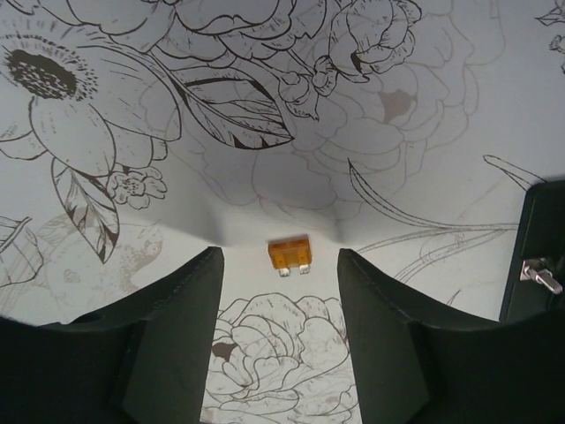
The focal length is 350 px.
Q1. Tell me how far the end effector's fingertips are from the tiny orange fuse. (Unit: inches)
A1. 0.5 in

